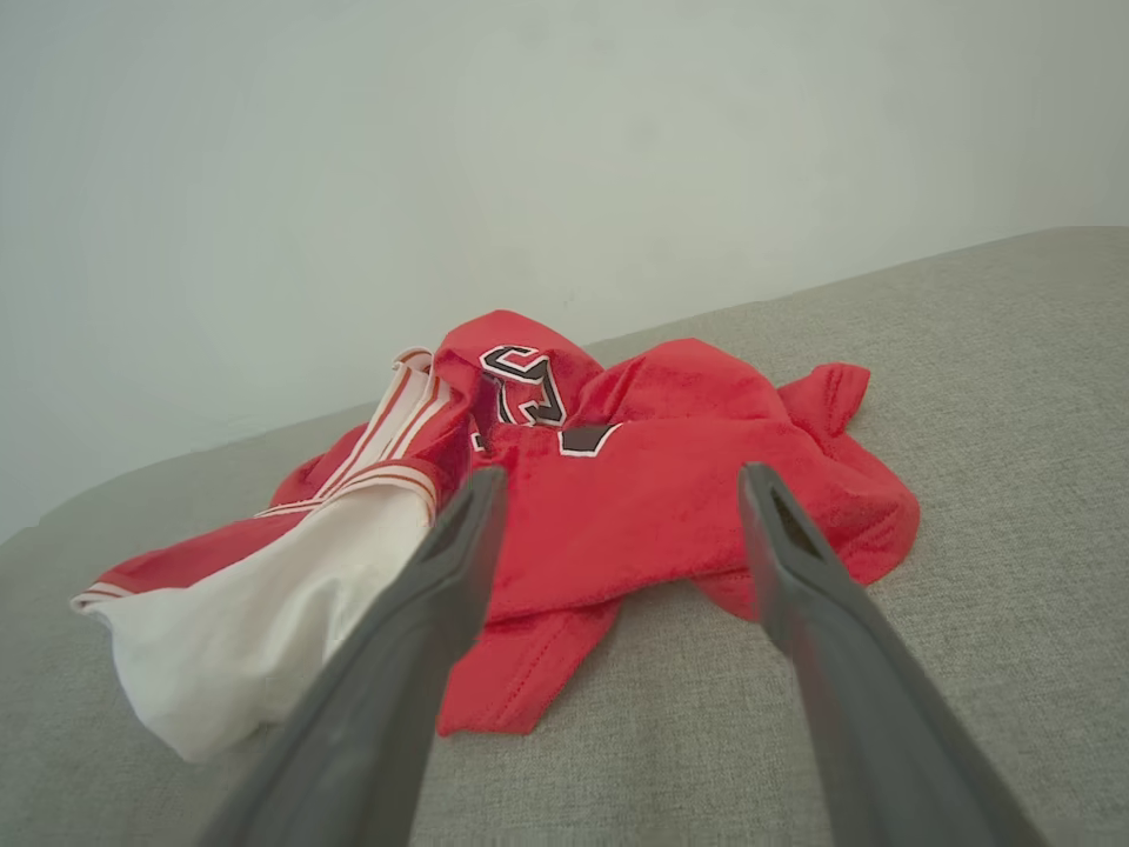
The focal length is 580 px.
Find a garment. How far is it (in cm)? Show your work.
Pixel: (623, 442)
Edges: (125, 690), (860, 368)
Span in pixels = sqrt((860 - 125)**2 + (690 - 368)**2) = 802 px
Physical span ~ 31.6 cm
Depth = focal length * physical span / span in pixels = 580 * 31.6 / 802 = 22.9 cm
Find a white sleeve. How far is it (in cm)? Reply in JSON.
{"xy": [226, 642], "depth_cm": 19.9}
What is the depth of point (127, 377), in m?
0.697
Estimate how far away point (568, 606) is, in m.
0.207
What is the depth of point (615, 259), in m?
0.621
